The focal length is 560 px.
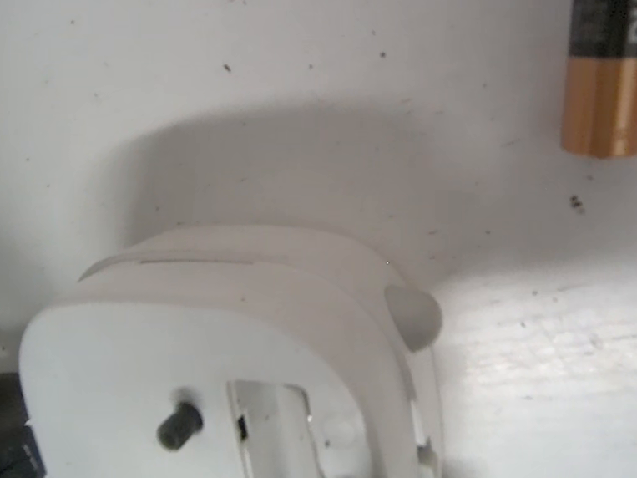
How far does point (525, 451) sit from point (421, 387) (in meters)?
0.04

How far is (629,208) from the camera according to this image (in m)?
0.11

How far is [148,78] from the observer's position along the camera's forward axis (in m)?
0.14

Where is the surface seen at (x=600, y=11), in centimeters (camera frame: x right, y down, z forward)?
(4.6, -3.5, 8.7)

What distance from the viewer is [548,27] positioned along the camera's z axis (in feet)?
0.34

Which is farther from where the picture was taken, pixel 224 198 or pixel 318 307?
pixel 224 198

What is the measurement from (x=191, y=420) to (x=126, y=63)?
8.2 centimetres

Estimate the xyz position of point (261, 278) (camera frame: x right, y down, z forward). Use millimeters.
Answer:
(-11, 7, 111)

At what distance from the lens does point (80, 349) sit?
124 millimetres

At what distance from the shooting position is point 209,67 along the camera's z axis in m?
0.13

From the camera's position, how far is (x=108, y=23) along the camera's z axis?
139 millimetres

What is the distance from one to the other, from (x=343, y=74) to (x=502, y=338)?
2.60 inches

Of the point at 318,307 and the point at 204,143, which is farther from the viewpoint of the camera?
the point at 204,143

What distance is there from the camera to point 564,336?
0.12m

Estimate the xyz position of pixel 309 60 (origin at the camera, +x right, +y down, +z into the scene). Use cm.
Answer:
(-0.2, -3.7, 12.3)

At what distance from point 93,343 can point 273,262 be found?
41 mm

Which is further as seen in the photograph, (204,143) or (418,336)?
(204,143)

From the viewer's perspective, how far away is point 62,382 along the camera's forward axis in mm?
130

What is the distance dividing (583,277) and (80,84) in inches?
5.10

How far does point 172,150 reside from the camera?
0.471ft

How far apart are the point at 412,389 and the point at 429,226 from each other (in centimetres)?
3.3
